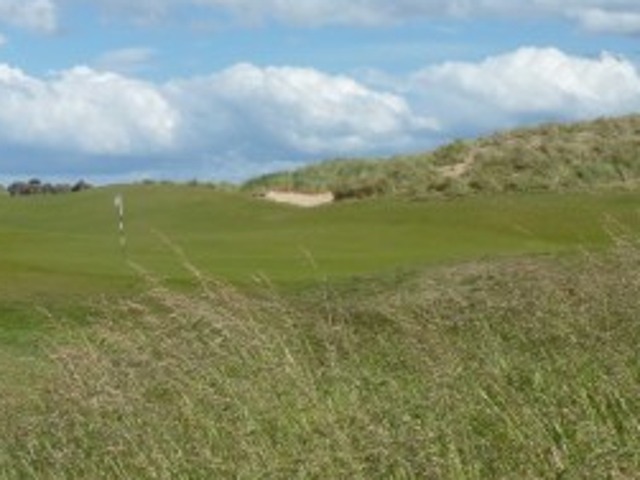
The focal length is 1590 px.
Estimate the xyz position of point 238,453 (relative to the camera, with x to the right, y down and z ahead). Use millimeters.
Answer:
(-513, 1344, 9993)

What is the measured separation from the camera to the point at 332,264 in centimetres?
3888

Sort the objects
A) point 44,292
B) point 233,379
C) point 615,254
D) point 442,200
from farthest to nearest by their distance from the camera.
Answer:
point 442,200
point 44,292
point 615,254
point 233,379

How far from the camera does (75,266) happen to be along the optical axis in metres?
41.5

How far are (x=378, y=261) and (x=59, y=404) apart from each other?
26.7 meters

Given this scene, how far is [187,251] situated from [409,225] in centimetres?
766

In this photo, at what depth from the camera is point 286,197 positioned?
220ft

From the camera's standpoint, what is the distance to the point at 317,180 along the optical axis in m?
78.6

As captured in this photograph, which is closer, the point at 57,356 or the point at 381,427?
the point at 381,427

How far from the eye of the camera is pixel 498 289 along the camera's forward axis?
14972mm

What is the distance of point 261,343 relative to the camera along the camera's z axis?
38.0ft

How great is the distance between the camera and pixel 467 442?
9.67 m

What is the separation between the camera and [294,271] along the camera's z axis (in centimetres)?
3846

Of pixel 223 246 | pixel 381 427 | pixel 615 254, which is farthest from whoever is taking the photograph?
pixel 223 246

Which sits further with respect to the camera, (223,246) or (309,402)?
(223,246)

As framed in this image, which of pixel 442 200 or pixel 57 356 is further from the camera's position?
pixel 442 200

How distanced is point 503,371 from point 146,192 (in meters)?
54.5

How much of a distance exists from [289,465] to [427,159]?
68.4 metres

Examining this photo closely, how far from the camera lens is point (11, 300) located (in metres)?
37.2

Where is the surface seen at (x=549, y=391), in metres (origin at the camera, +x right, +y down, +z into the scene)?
(1.58, 1.05, 11.18)

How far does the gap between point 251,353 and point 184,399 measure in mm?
1874

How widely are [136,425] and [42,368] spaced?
232 inches

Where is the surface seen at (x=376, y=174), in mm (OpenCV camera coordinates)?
(2534, -2969, 73482)
